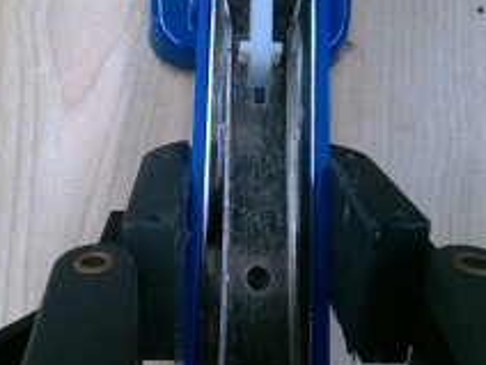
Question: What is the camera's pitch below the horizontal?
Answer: 81 deg

